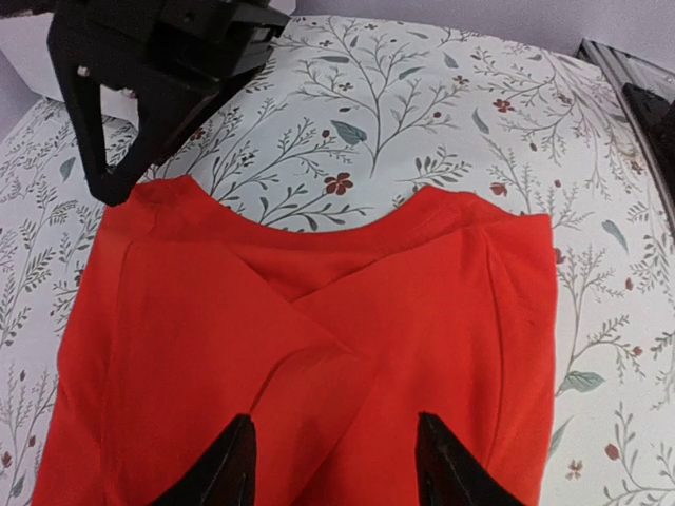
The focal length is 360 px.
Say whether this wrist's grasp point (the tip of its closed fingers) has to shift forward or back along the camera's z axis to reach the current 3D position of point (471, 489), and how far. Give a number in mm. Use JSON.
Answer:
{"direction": "back", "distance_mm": 38}

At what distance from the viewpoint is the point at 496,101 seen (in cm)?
26.4

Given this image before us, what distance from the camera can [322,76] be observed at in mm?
289

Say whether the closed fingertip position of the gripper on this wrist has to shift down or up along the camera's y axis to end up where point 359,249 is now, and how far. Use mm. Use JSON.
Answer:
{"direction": "up", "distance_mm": 51}

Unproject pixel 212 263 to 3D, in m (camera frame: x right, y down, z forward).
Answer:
(-0.065, 0.008, 0.183)

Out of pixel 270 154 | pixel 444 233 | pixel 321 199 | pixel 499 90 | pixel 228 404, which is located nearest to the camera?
pixel 228 404

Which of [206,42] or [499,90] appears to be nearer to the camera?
[206,42]

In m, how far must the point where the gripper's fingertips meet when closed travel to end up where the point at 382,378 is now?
0.063

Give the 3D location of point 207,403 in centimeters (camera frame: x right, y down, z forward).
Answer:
(-5.9, 7.2, 14.9)

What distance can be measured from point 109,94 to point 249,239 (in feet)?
0.588

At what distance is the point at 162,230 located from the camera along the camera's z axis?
19.7cm

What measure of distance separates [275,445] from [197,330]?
2.67 inches

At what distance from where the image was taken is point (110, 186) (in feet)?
0.419

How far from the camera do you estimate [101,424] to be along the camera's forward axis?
0.135 m

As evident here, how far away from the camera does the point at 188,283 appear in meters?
0.179

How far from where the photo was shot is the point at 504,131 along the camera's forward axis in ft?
0.800

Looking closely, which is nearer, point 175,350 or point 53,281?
point 175,350

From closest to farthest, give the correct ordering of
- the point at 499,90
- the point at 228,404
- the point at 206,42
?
the point at 206,42, the point at 228,404, the point at 499,90

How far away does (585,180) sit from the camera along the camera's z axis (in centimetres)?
21.6

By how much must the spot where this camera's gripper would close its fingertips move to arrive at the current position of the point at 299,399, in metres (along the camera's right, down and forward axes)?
(-0.016, 0.014, 0.055)

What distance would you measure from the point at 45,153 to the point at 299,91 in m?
0.265

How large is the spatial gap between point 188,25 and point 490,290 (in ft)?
0.557

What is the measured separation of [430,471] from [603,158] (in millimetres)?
276

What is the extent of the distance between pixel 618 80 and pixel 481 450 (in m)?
0.419

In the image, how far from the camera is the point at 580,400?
0.143 meters

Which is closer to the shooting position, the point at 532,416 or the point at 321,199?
the point at 532,416

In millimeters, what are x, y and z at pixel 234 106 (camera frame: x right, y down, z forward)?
(-82, -117, 274)
